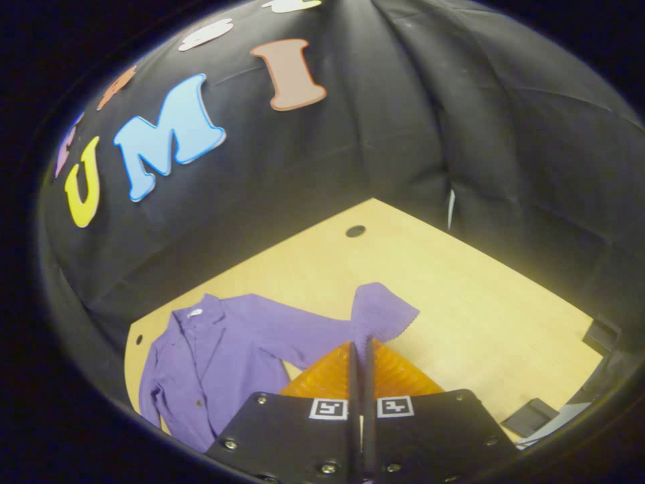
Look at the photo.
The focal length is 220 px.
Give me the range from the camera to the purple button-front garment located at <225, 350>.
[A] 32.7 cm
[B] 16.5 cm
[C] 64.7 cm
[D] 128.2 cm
[A]
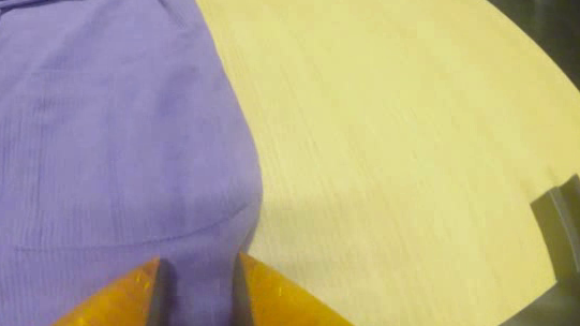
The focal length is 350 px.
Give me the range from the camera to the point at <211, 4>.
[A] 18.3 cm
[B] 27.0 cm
[B]
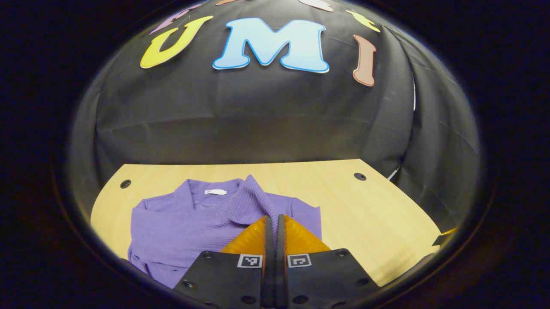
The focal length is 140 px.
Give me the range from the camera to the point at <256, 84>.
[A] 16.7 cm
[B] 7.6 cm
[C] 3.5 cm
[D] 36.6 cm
[D]
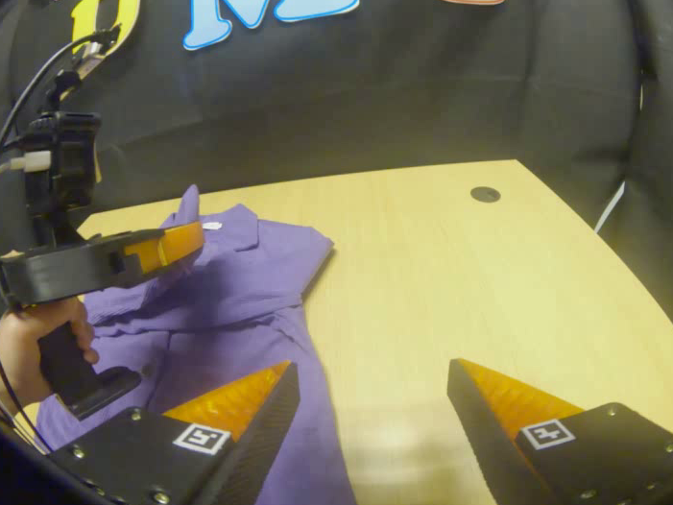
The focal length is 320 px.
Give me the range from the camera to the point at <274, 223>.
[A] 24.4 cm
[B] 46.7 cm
[B]
